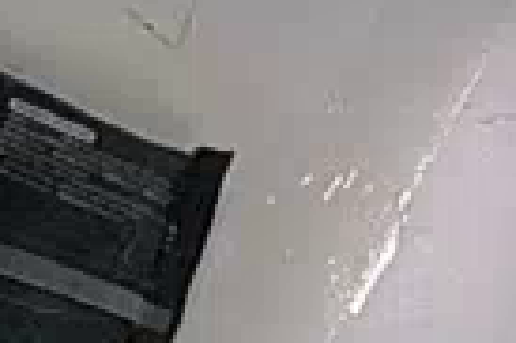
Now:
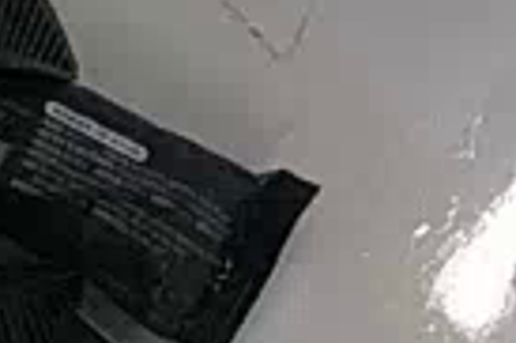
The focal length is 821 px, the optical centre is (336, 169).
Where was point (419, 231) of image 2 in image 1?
[307, 180]
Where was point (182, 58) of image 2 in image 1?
[96, 59]
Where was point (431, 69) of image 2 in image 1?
[300, 48]
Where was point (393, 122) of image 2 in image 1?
[276, 93]
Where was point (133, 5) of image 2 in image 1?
[49, 20]
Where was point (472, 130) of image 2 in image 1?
[341, 93]
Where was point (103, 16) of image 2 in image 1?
[25, 31]
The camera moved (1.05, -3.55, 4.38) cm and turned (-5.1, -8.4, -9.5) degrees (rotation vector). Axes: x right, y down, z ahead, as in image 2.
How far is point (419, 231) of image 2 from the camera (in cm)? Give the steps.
Match in image 1: (307, 180)
Lens distortion: small
Corrected for the turn = (307, 180) rotated by (5.1, 8.4, 9.5) degrees = (432, 112)
Disparity in y = 112 − 231 = -119 px
Pixels from centre = 112 − 169 = -57 px
Depth = (focal length × move down − pixels from centre × move ahead) ÷ disparity = (821 × (-3.55) − (-57) × 4.38) ÷ (-119) = (-2914.55 − (-249.66)) ÷ (-119) = -2664.89 ÷ (-119) = 22.4 cm
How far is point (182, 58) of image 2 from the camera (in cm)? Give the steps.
Match in image 1: (96, 59)
Lens distortion: small
Corrected for the turn = (96, 59) rotated by (5.1, 8.4, 9.5) degrees = (246, -40)
Disparity in y = -40 − 58 = -98 px
Pixels from centre = -40 − 169 = -209 px
Depth = (focal length × move down − pixels from centre × move ahead) ÷ disparity = (821 × (-3.55) − (-209) × 4.38) ÷ (-98) = (-2914.55 − (-915.42)) ÷ (-98) = -1999.13 ÷ (-98) = 20.4 cm
